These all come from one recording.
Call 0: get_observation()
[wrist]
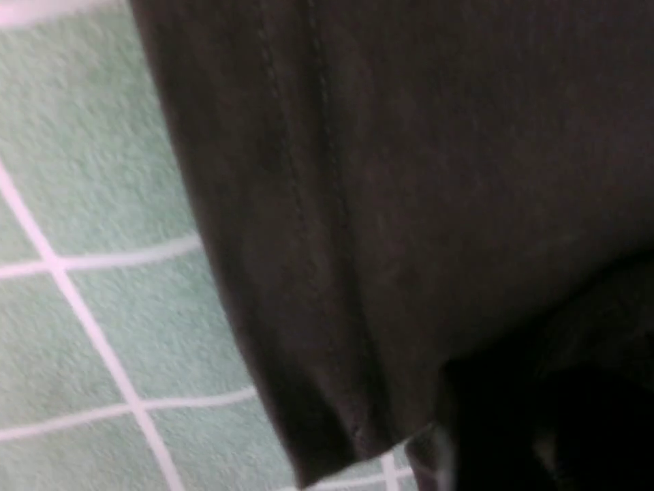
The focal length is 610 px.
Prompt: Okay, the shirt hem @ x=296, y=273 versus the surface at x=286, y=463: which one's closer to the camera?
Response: The shirt hem @ x=296, y=273 is the nearer one.

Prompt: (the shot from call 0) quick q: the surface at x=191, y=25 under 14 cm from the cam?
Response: Yes

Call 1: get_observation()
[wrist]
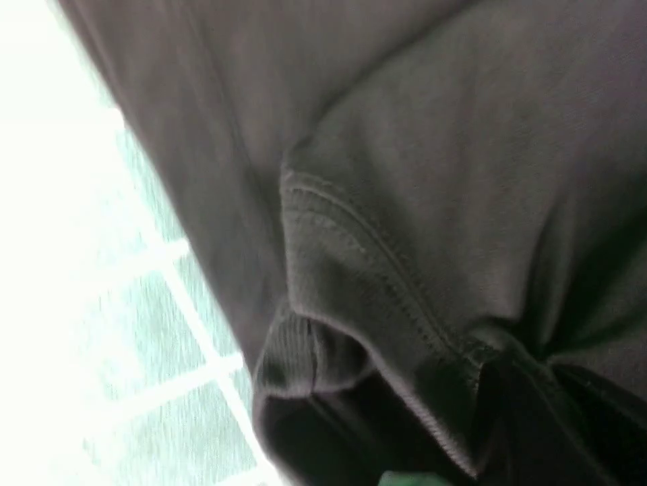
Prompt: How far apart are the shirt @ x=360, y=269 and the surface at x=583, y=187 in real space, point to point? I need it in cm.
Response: Roughly 6.3 cm in a straight line.

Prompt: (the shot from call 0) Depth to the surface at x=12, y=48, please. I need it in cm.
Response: Approximately 8.2 cm.

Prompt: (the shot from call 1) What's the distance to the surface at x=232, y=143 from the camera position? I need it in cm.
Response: Close to 15.3 cm.

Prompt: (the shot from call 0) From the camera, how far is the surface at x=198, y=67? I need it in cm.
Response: 8.5 cm.

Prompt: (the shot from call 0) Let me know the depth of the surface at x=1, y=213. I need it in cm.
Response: 9.8 cm or so.

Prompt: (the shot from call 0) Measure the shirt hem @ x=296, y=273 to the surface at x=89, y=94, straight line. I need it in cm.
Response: Approximately 4.2 cm.

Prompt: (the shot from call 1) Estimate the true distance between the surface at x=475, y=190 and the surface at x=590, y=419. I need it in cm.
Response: The distance is about 7.0 cm.

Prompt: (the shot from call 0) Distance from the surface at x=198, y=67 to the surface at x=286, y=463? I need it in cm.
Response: Close to 9.7 cm.

